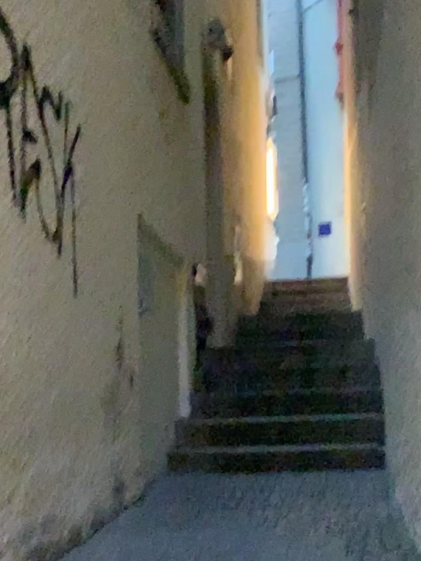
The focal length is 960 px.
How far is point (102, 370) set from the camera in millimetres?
4380

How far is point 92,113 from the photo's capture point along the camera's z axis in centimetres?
444

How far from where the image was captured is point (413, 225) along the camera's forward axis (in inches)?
134

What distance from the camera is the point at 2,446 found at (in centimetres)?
301

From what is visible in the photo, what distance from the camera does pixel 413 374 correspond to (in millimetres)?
3491

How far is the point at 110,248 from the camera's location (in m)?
4.65
